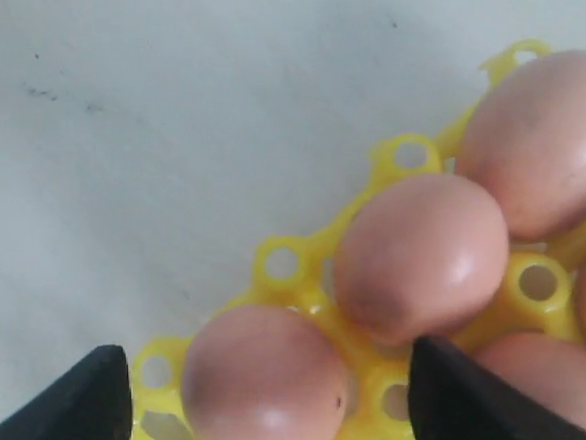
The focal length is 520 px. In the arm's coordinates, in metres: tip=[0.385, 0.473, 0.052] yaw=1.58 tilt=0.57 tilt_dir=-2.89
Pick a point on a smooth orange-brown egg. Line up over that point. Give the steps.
Smooth orange-brown egg: at (265, 386)
Spot straight below the gripper: (270, 379)
Error right in the image ≈ -0.002 m
Error up in the image ≈ -0.001 m
Image right, in the arm's axes = (cos(yaw), sin(yaw)) = (cos(1.58), sin(1.58)) = (-0.009, 1.000)
Image up, in the arm's axes = (-sin(yaw), cos(yaw)) = (-1.000, -0.009)
Move = error right * image right + error up * image up = -0.002 * (-0.009, 1.000) + (-0.001) * (-1.000, -0.009) = (0.001, -0.002) m
New position = tip + move = (0.385, 0.473) + (0.001, -0.002) = (0.386, 0.471) m
Length of the move = sqrt(0.001^2 + (-0.002)^2) = 0.002 m
Already lined up (within 0.02 m)? 0.002 < 0.02, so yes
